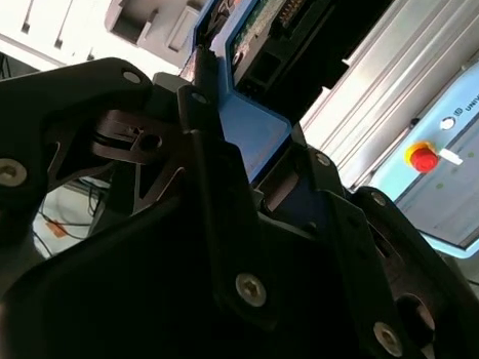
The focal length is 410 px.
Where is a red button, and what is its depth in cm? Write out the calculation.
Pixel: (424, 161)
Opposite edges: (414, 151), (432, 168)
Span in pixels = √((432 − 414)² + (168 − 151)²) = 25 px
True span ≈ 3.0 cm
Depth = focal length × true span ÷ span in pixels = 410 × 3.0 ÷ 25 = 49.2 cm
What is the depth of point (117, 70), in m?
0.11
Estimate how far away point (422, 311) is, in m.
0.10
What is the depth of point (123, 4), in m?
0.43
